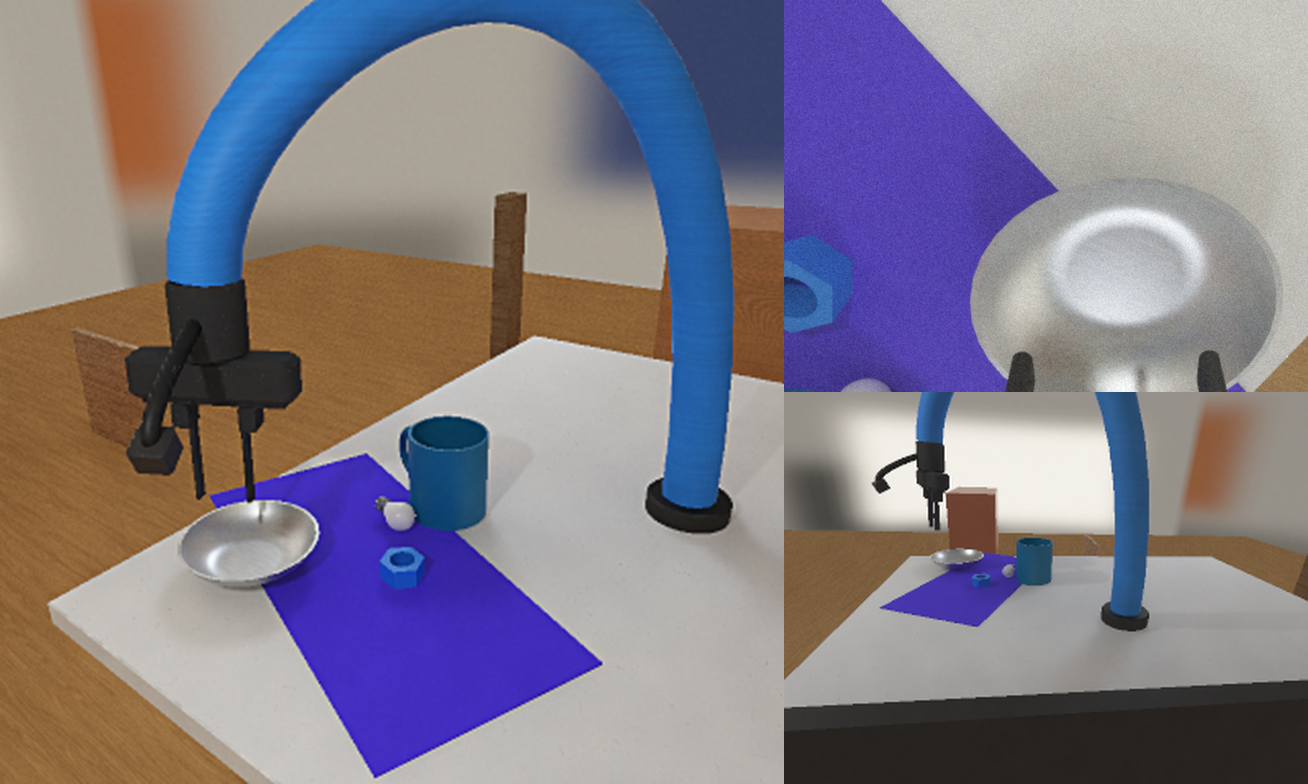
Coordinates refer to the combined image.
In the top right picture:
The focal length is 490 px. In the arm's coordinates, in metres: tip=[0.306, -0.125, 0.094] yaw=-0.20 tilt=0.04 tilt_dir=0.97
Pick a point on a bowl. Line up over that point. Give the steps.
Bowl: pixel (1127, 288)
Going straight down, the gripper lands at: (1111, 190)
Offset right in the image ~ 0.008 m
Offset up in the image ~ -0.065 m
Image right, in the arm's axes = (cos(yaw), sin(yaw)) = (cos(-0.20), sin(-0.20)) = (0.980, -0.199)
Image up, in the arm's axes = (-sin(yaw), cos(yaw)) = (0.199, 0.980)
Move = offset right * image right + offset up * image up = 0.008 * (0.980, -0.199) + (-0.065) * (0.199, 0.980) = (-0.005, -0.065) m
Target = tip + move = (0.306, -0.125) + (-0.005, -0.065) = (0.301, -0.190) m
Length of the move = sqrt((-0.005)**2 + (-0.065)**2) = 0.065 m
Lined up before moving (within 0.02 m)? 0.065 >= 0.02, so no
